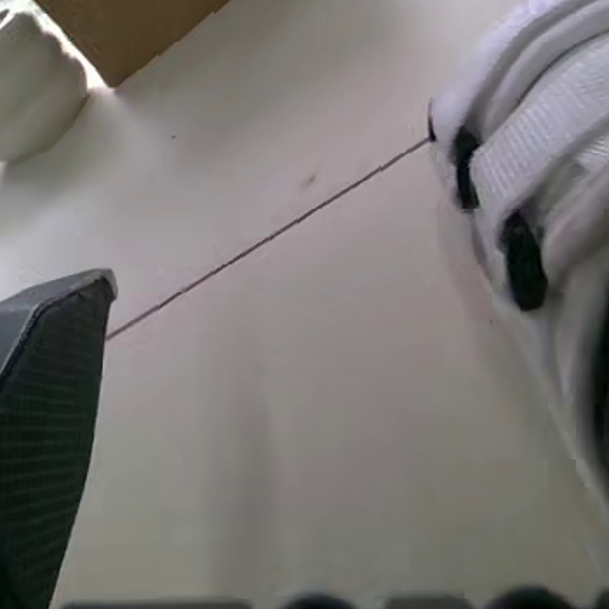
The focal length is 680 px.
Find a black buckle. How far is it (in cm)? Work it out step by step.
Location: (526, 275)
Opposite edges: (512, 215), (534, 310)
Apparent span = sqrt((534 - 512)^2 + (310 - 215)^2) = 98 px
Real span: about 1.4 cm
Depth = focal length * real span / apparent span = 680 * 1.4 / 98 = 9.7 cm
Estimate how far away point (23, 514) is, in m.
0.068
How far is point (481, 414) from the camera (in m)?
0.134
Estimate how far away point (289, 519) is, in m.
0.147
